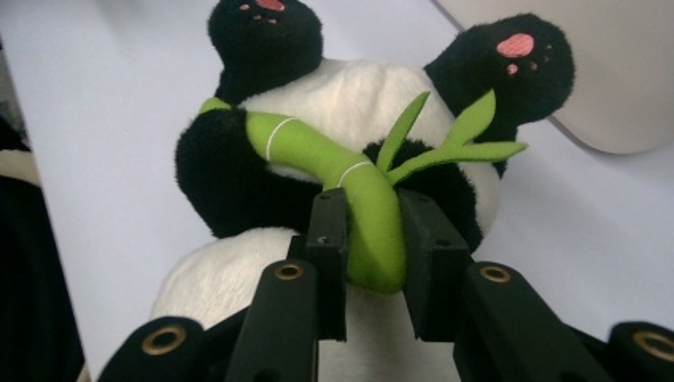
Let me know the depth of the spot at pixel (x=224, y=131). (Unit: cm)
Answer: Roughly 14.0 cm.
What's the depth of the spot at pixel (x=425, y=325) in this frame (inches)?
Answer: Roughly 3.1 in.
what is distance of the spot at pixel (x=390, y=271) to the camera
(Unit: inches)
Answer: Roughly 3.5 in.
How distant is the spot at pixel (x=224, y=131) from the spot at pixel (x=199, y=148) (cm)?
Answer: Roughly 1.3 cm.
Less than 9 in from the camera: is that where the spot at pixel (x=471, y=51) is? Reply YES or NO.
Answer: YES.
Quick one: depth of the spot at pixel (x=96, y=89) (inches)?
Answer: Roughly 12.2 in.
